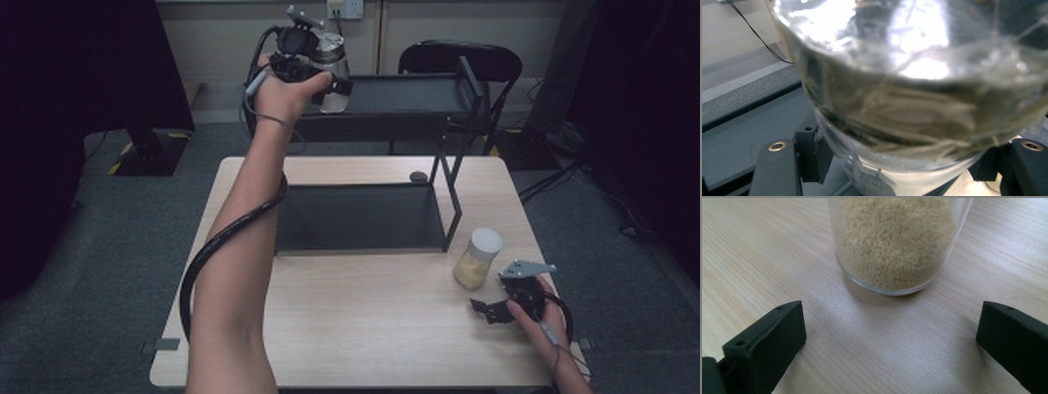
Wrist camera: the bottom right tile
- Nearer to camera: the spot at pixel x=772, y=246, or the spot at pixel x=835, y=370?
- The spot at pixel x=835, y=370.
- Nearer to camera: the spot at pixel x=815, y=221, or the grain jar at x=898, y=243?
- The grain jar at x=898, y=243.
- Nearer to camera: the spot at pixel x=972, y=368, or the spot at pixel x=747, y=282?
- The spot at pixel x=972, y=368.
- Say the depth of the spot at pixel x=1003, y=338. (Unit: centimetres)
- 6.4 cm.
- If you measured straight from the grain jar at x=898, y=243 to the spot at pixel x=815, y=221 with a ruler, what would you get, in centimetres?
- 8.1 cm.
- How far off is the spot at pixel x=887, y=374 from whoever took this picture, in centimetres?
- 7.8 cm.
